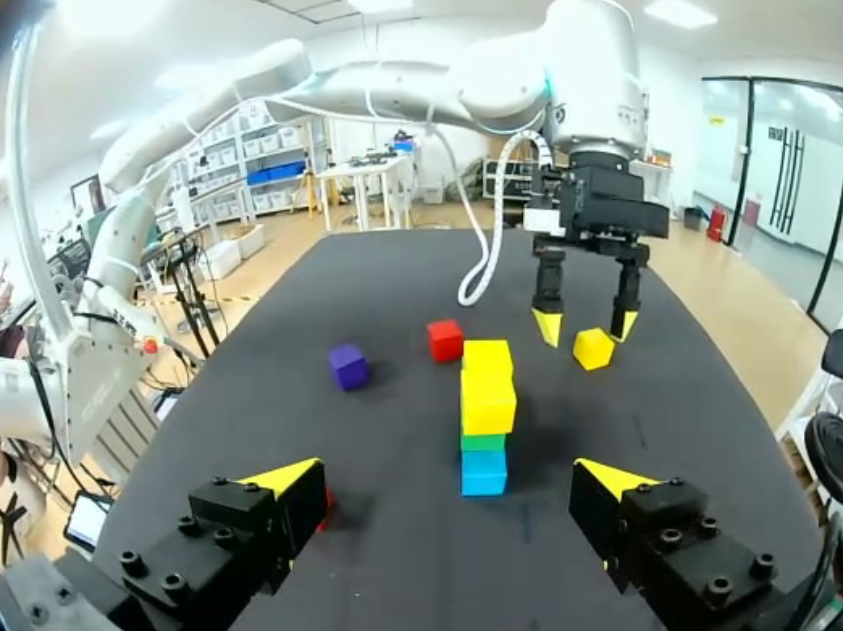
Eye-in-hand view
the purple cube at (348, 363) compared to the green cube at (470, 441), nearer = green cube
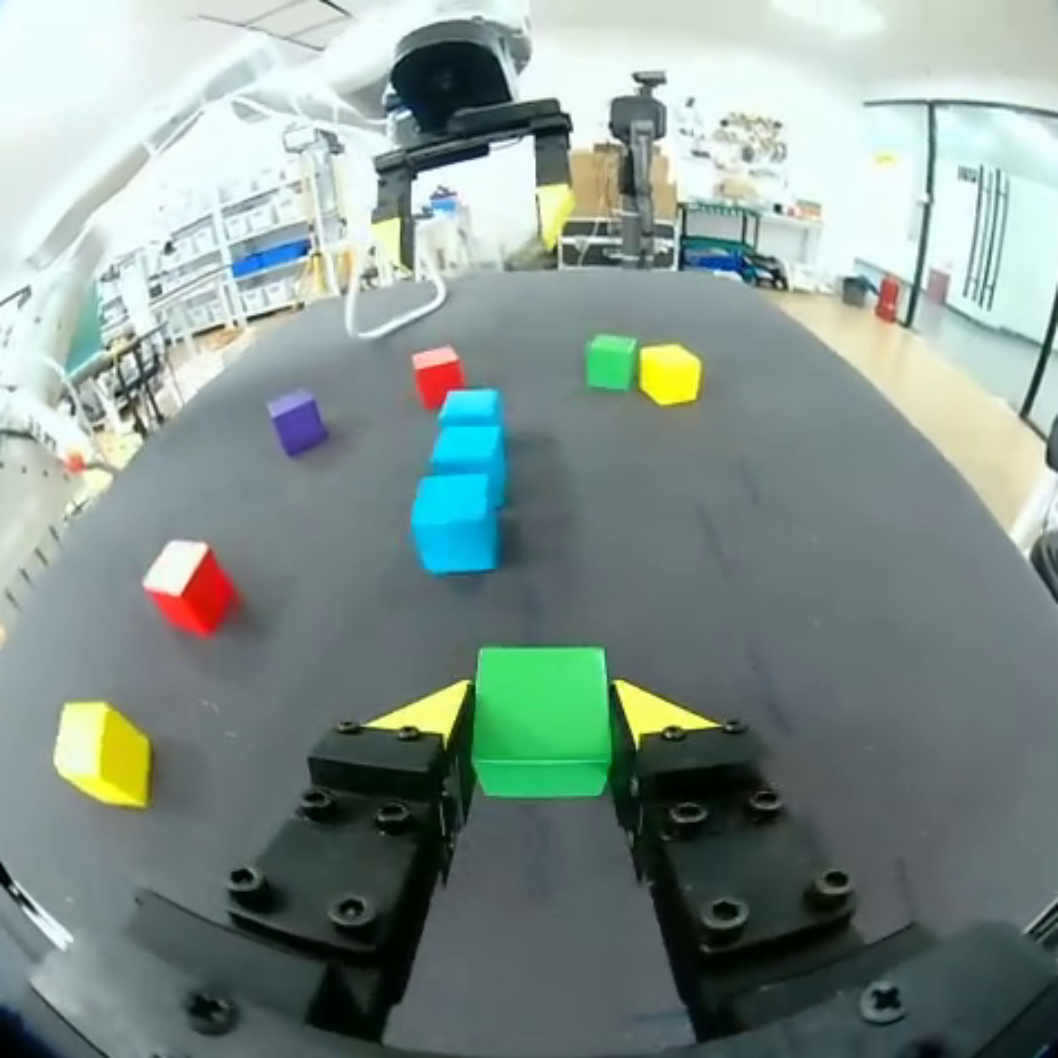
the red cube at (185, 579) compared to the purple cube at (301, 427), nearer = red cube
